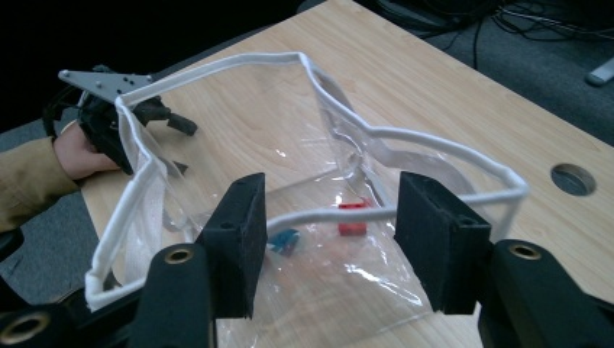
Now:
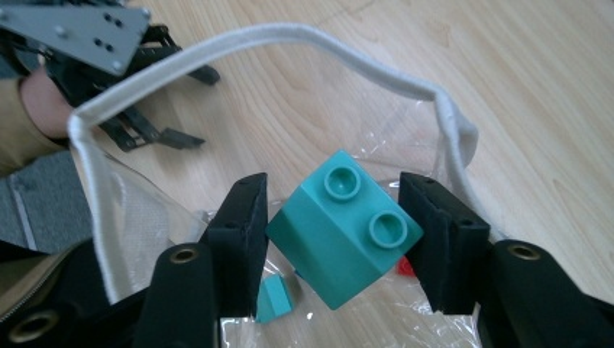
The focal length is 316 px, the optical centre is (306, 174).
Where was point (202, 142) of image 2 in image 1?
[186, 169]
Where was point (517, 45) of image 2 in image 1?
[400, 86]
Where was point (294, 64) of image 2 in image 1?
[252, 115]
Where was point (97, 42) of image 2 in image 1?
[118, 91]
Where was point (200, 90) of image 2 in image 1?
[184, 139]
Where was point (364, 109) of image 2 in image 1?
[303, 134]
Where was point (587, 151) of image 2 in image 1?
[458, 138]
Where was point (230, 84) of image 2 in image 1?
[206, 133]
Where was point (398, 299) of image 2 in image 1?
[345, 253]
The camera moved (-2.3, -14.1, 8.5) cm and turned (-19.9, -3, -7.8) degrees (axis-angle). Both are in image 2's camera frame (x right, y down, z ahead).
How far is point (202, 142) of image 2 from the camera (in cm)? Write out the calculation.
Match in image 1: (186, 169)
Lens distortion: small
Corrected for the turn = (186, 169) rotated by (19.9, 3, 7.8) degrees = (206, 39)
Parallax in y = 39 - 142 = -103 px
Pixels from centre = 39 - 174 = -135 px
Depth = (focal length · move down - pixels from centre · move ahead) / parallax = (316 · (-14.1) - (-135) · 8.5) / (-103) = (-4455.6 - (-1147.5)) / (-103) = -3308.1 / (-103) = 32.1 cm
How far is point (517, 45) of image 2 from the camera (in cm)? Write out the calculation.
Match in image 1: (400, 86)
Lens distortion: small
Corrected for the turn = (400, 86) rotated by (19.9, 3, 7.8) degrees = (459, -35)
Parallax in y = -35 - 45 = -80 px
Pixels from centre = -35 - 174 = -209 px
Depth = (focal length · move down - pixels from centre · move ahead) / parallax = (316 · (-14.1) - (-209) · 8.5) / (-80) = (-4455.6 - (-1776.5)) / (-80) = -2679.1 / (-80) = 33.5 cm
